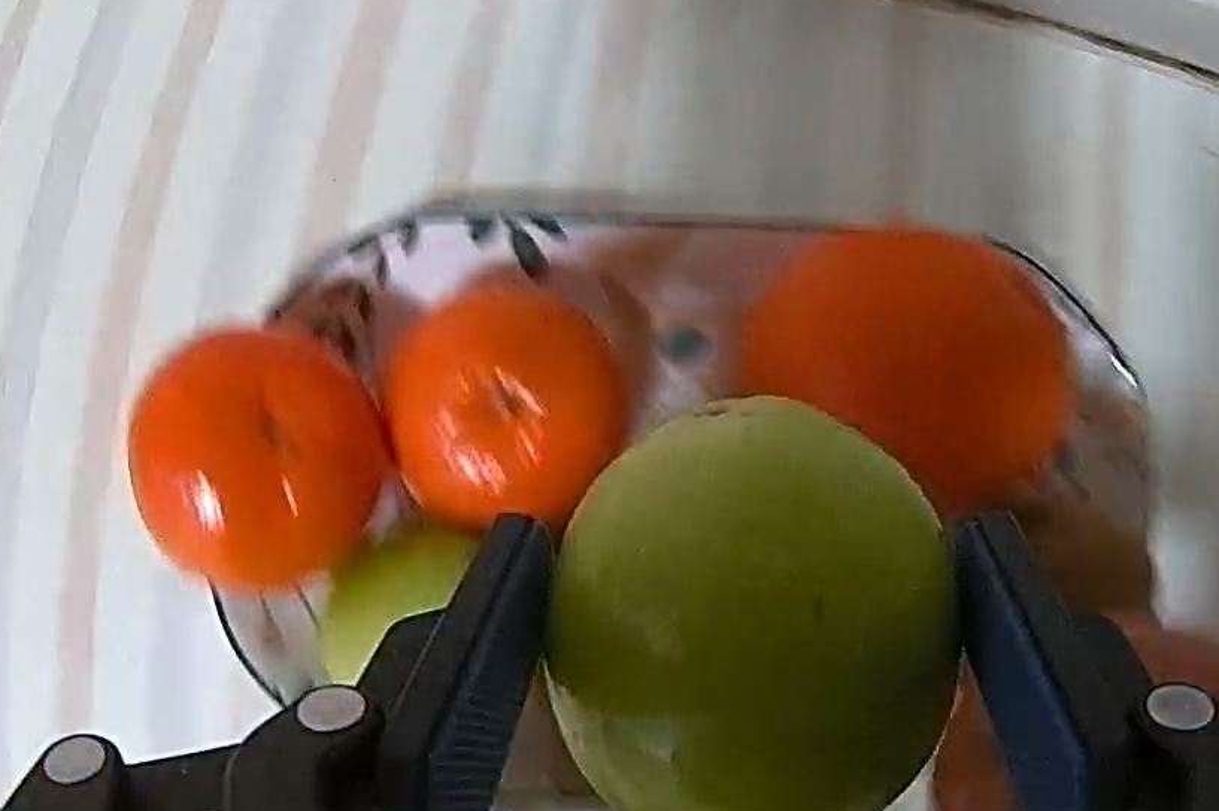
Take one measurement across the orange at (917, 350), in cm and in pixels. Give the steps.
Physical size ≈ 8.1 cm
Edges: (783, 269), (1060, 436)
Size in the image = √((1060 − 783)² + (436 − 269)²) = 323 px
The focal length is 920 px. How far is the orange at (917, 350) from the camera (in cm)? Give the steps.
Depth = focal length × physical size / size in the image = 920 × 8.1 / 323 = 23.1 cm
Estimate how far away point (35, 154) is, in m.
0.238
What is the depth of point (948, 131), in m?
0.310
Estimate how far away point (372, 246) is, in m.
0.246
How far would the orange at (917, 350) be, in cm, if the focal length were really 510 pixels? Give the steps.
Depth = focal length × physical size / size in the image = 510 × 8.1 / 323 = 12.8 cm
